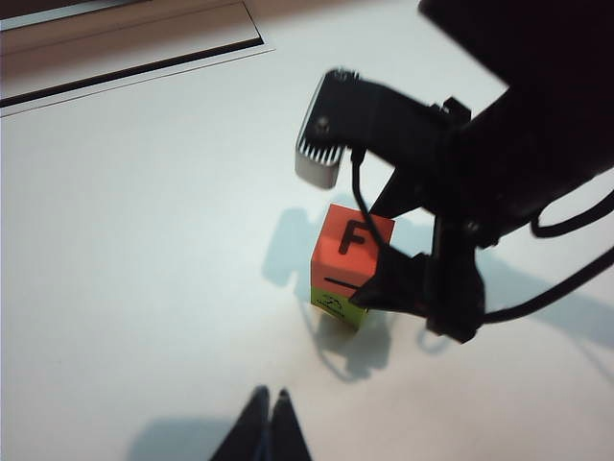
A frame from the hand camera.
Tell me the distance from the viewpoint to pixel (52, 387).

0.365 meters, roughly.

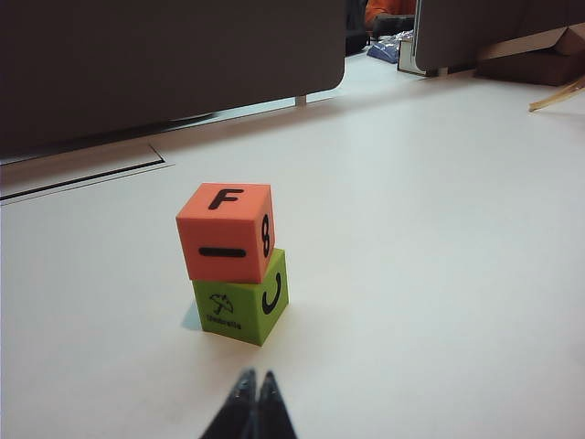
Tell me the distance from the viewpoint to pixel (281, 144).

0.659 meters, roughly.

